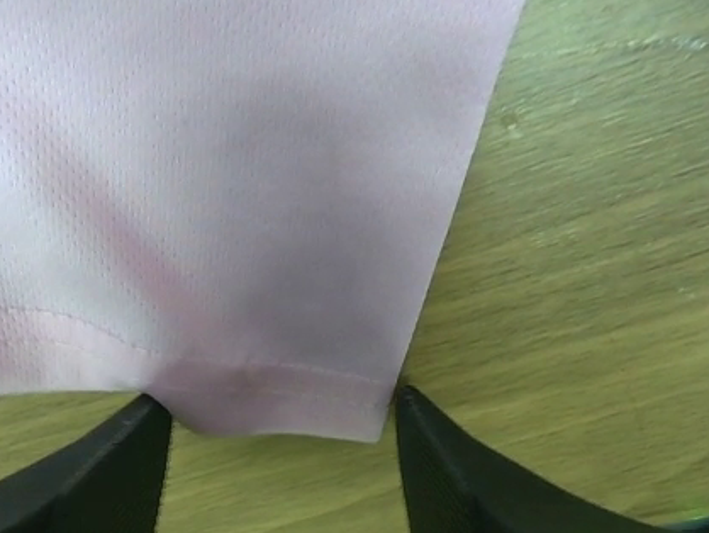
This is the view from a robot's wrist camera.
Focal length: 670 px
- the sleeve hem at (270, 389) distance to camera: 5.6 inches
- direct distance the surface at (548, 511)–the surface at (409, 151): 2.5 inches
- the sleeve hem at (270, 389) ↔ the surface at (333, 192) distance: 1.9 inches
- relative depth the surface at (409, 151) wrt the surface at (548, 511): 1.5 inches
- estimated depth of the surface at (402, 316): 5.3 inches
